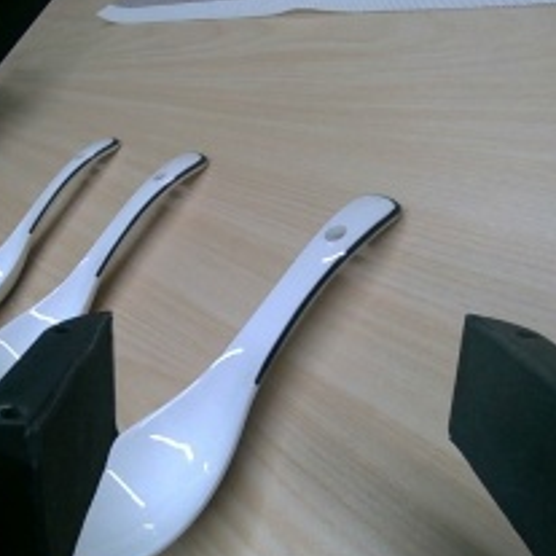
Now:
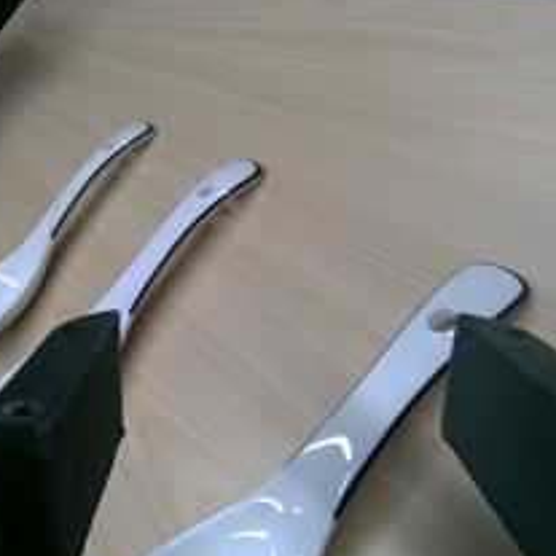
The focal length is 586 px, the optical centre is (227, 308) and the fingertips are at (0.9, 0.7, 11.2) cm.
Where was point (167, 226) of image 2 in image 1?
[126, 209]
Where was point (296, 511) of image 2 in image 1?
[225, 385]
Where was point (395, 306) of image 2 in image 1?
[305, 238]
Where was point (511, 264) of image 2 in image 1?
[388, 193]
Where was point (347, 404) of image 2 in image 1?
[261, 308]
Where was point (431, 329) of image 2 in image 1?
[327, 240]
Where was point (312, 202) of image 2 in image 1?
[245, 177]
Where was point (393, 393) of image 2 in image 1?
[296, 290]
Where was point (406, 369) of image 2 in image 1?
[307, 273]
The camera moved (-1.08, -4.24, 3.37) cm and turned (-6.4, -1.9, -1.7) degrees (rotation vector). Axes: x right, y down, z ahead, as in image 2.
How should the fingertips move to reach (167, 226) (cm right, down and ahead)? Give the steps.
In image 1: (126, 209)
Lens distortion: small
Without the rotation = (126, 209) rotated by (6.4, 1.9, 1.7) degrees = (148, 138)
Parallax in y = 138 - 226 = -88 px
Pixels from centre = 138 - 308 = -170 px
Depth = (focal length * move down - pixels from centre * move ahead) / parallax = (586 * (-4.24) - (-170) * 3.37) / (-88) = (-2484.64 - (-572.9)) / (-88) = -1911.74 / (-88) = 21.7 cm
Right of the camera = (x - centre x) * depth / focal length = (167 - 227) * 21.7 / 586 = -2.2 cm
Down from the camera = (y - centre y) * depth / focal length = (226 - 308) * 21.7 / 586 = -3.0 cm
From the fingertips = (right, down, depth) - fingertips = (-2.2, -3.0, 21.7) - (0.9, 0.7, 11.2) = (-3.1, -3.7, 10.5) cm
Between the fingers? no
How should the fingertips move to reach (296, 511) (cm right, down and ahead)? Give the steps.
In image 1: (225, 385)
Lens distortion: small
Without the rotation = (225, 385) rotated by (6.4, 1.9, 1.7) degrees = (243, 319)
Parallax in y = 319 - 511 = -192 px
Pixels from centre = 319 - 308 = 11 px
Depth = (focal length * move down - pixels from centre * move ahead) / parallax = (586 * (-4.24) - 11 * 3.37) / (-192) = (-2484.64 - 37.07) / (-192) = -2521.71 / (-192) = 13.1 cm
Right of the camera = (x - centre x) * depth / focal length = (296 - 227) * 13.1 / 586 = 1.5 cm
Down from the camera = (y - centre y) * depth / focal length = (511 - 308) * 13.1 / 586 = 4.5 cm
From the fingertips = (right, down, depth) - fingertips = (1.5, 4.5, 13.1) - (0.9, 0.7, 11.2) = (0.6, 3.8, 1.9) cm
Between the fingers? no
